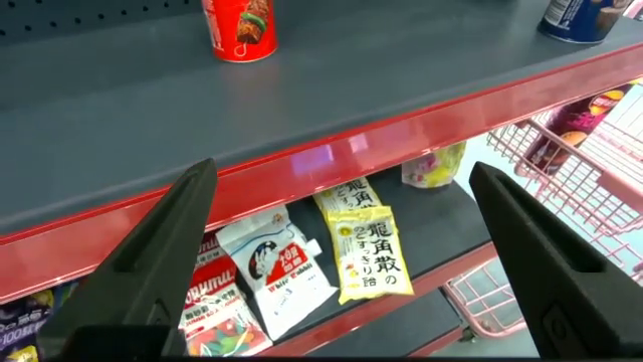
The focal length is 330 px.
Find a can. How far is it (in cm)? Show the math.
Position in the image: (239, 18)
Endpoints: (210, 31), (274, 31)
Size in pixels = 274 - 210 = 64 px
Actual size ~ 6.1 cm
Distance from the camera = focal length * actual size / size in pixels = 330 * 6.1 / 64 = 31.5 cm
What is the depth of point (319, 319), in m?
0.56
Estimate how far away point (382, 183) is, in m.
0.76
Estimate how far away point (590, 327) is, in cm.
7.0
